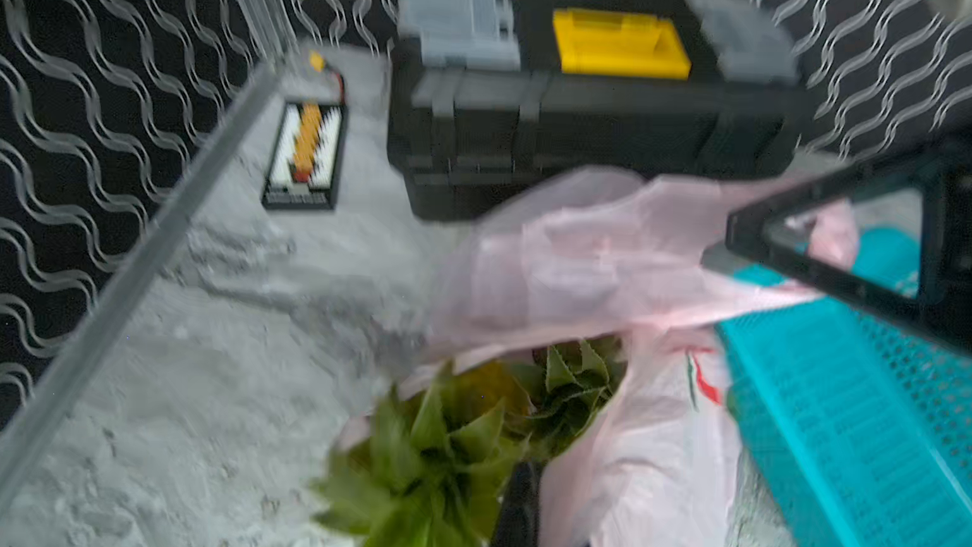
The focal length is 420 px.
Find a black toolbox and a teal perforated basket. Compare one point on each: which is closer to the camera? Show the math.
Black toolbox: pixel (498, 117), depth: about 35.0 cm
Teal perforated basket: pixel (971, 531), depth: about 41.1 cm
Compare the depths: 35.0 < 41.1
Closer: black toolbox
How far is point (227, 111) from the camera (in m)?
0.490
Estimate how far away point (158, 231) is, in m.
0.430
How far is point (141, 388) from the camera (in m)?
0.363
